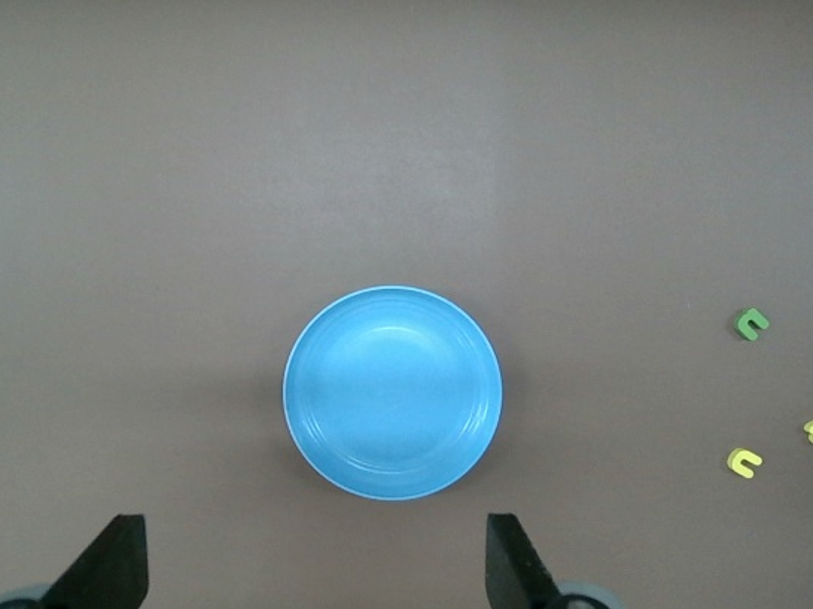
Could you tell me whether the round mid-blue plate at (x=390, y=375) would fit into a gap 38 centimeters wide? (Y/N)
Y.

